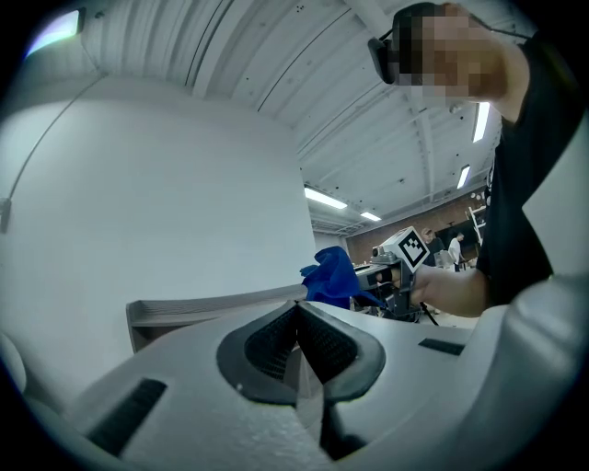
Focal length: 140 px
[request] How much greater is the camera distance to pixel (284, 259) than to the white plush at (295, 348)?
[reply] Not in this picture
